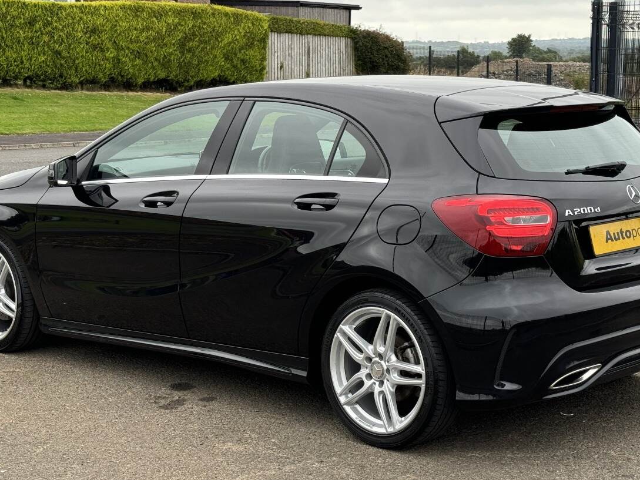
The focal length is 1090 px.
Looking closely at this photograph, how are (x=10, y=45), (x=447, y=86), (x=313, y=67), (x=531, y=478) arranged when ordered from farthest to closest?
1. (x=313, y=67)
2. (x=10, y=45)
3. (x=447, y=86)
4. (x=531, y=478)

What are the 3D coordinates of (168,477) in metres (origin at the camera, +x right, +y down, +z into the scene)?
(-0.60, 0.95, 4.35)

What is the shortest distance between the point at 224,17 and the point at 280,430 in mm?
32918

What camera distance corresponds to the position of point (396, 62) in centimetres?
4550

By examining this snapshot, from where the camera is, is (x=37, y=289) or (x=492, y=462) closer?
(x=492, y=462)

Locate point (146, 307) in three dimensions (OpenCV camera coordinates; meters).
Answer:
(-0.88, 0.34, 5.51)

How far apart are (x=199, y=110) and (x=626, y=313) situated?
92.5 inches

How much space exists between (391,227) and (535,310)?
70 centimetres

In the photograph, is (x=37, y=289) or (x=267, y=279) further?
(x=37, y=289)

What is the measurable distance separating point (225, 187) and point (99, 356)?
160 centimetres

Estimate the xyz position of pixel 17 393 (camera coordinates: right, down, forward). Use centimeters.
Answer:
(-152, 77, 550)

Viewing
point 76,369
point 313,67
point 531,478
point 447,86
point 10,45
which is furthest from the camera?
point 313,67

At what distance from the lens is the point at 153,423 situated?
504 cm

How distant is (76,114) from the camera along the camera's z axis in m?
27.9

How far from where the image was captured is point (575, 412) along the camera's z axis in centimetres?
511

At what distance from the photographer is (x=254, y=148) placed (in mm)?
5220

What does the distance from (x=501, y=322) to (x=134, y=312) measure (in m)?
2.12

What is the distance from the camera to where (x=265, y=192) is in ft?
16.5

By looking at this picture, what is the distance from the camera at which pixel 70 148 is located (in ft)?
70.7

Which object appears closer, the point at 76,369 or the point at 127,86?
the point at 76,369

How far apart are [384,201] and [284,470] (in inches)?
46.7

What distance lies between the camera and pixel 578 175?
455cm

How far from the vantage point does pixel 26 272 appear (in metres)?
6.07
